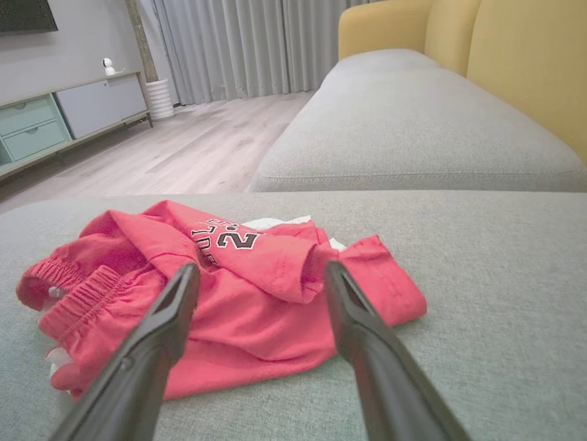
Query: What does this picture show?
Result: A gripper's two dark fingers are in front of a crumpled red garment on a grey sofa, with a low cabinet and grey curtains in the background.
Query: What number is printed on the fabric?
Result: A black 2 with a pale outline.
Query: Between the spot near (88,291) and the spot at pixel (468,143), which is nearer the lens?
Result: spot near (88,291)
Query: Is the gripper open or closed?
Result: It is open.
